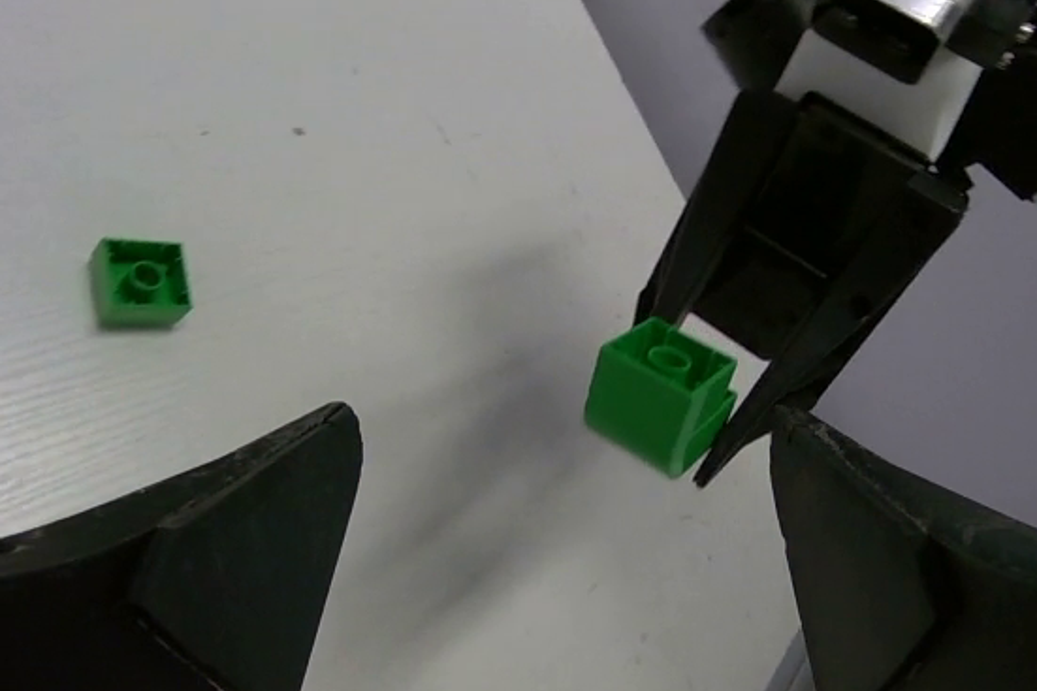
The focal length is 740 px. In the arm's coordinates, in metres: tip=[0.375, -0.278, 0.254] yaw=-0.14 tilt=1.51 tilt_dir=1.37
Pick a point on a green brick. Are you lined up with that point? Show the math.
Green brick: pixel (663, 401)
Going straight down, the gripper lands at: (149, 619)
Gap right in the image ≈ 0.049 m
Gap up in the image ≈ 0.030 m
Image right, in the arm's axes = (cos(yaw), sin(yaw)) = (cos(-0.14), sin(-0.14)) = (0.990, -0.140)
Image up, in the arm's axes = (-sin(yaw), cos(yaw)) = (0.140, 0.990)
Move = gap right · image right + gap up · image up = 0.049 · (0.990, -0.140) + 0.030 · (0.140, 0.990) = (0.053, 0.023) m
Target = tip + move = (0.375, -0.278) + (0.053, 0.023) = (0.428, -0.255) m
Length of the move = √(0.053² + 0.023²) = 0.058 m
Lined up (within 0.02 m)? 0.058 ≥ 0.02, so no
